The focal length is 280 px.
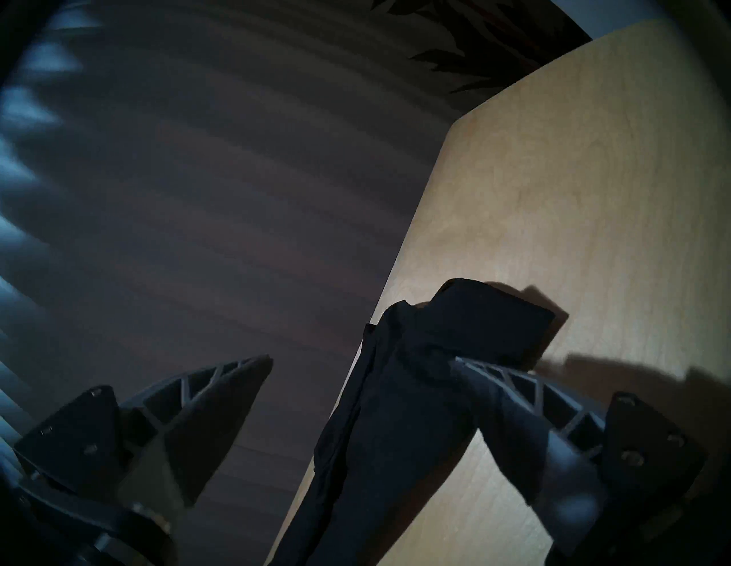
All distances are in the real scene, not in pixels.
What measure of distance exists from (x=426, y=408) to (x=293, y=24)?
1.145 m

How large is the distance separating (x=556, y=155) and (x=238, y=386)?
0.859 feet

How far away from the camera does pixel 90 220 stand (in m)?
0.771

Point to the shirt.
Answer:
(395,415)

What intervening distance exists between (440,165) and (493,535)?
0.434m

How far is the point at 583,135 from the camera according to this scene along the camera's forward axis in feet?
0.576

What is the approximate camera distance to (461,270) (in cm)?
27.1

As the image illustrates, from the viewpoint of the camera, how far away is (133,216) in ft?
2.621

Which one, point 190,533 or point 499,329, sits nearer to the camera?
point 499,329

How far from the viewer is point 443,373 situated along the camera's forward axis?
20.4 cm

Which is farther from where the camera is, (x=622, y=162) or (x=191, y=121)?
(x=191, y=121)

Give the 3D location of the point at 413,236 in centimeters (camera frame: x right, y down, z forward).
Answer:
(7.7, -6.6, 41.2)

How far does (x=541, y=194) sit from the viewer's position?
0.203 metres

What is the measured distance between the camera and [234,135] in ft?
2.671

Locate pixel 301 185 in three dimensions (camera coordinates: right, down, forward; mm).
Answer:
(-194, -307, 879)

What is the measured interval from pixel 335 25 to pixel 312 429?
1.465 meters

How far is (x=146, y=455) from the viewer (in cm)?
4.9

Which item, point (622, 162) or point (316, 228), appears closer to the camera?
point (622, 162)
